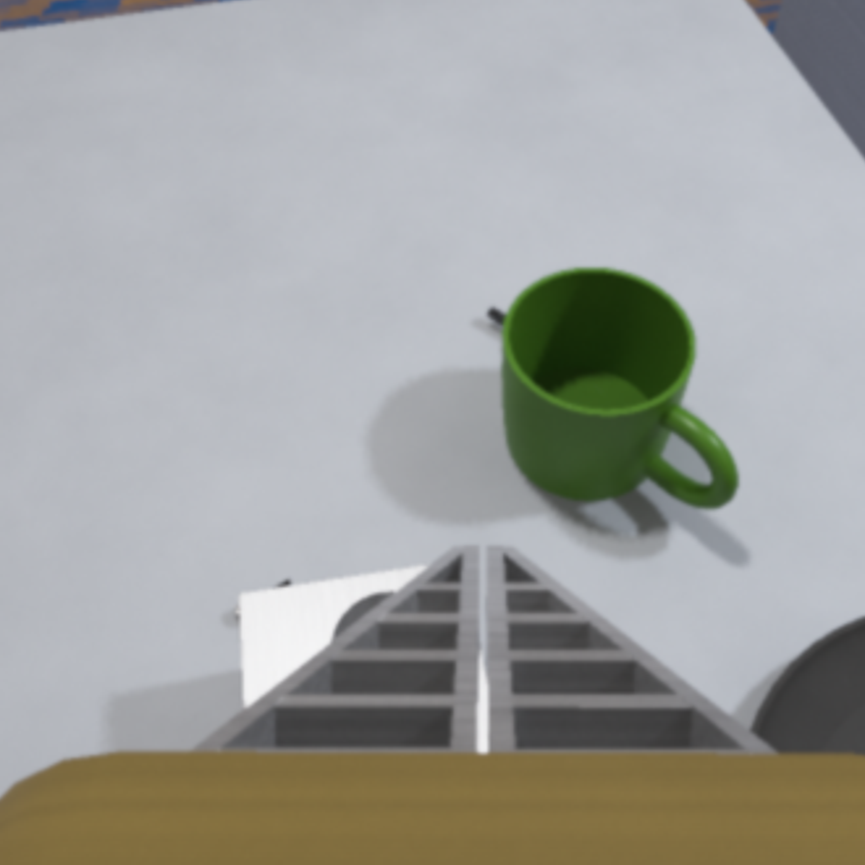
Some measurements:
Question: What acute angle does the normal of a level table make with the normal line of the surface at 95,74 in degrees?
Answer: 0 deg

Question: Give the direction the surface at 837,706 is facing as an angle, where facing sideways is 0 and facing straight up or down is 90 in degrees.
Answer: 68 deg

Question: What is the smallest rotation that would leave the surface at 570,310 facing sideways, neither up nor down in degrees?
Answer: 2 deg

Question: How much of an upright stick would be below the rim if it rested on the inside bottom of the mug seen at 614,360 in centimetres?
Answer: 5.9 cm

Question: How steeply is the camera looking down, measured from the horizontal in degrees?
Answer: 55 deg

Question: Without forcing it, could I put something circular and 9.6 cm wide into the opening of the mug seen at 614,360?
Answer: No

